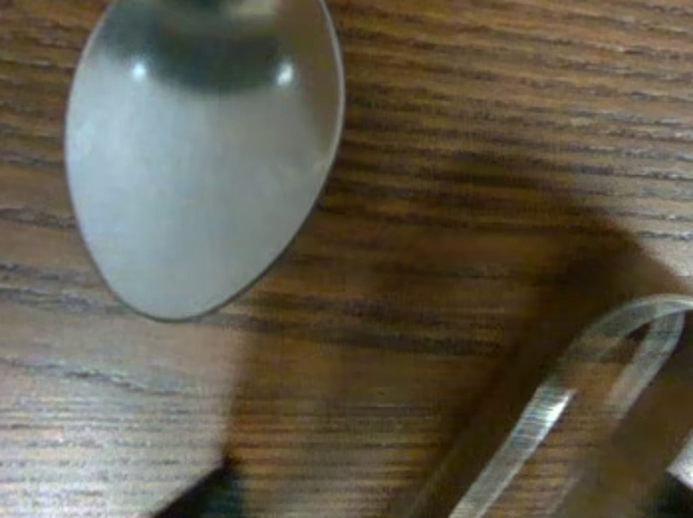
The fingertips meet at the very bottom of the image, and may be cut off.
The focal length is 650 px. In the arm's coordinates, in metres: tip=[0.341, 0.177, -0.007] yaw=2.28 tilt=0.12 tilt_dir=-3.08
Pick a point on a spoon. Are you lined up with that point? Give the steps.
Spoon: at (205, 116)
Where the gripper would land: (435, 479)
Offset right in the image ≈ -0.022 m
Offset up in the image ≈ 0.057 m
Image right, in the arm's axes = (cos(yaw), sin(yaw)) = (cos(2.28), sin(2.28)) = (-0.651, 0.759)
Image up, in the arm's axes = (-sin(yaw), cos(yaw)) = (-0.759, -0.651)
Move = offset right × image right + offset up × image up = -0.022 × (-0.651, 0.759) + 0.057 × (-0.759, -0.651) = (-0.029, -0.054) m
Target = tip + move = (0.341, 0.177) + (-0.029, -0.054) = (0.312, 0.123) m
Distance to move = √((-0.029)² + (-0.054)²) = 0.061 m
Lined up (within 0.02 m)? 0.061 ≥ 0.02, so no
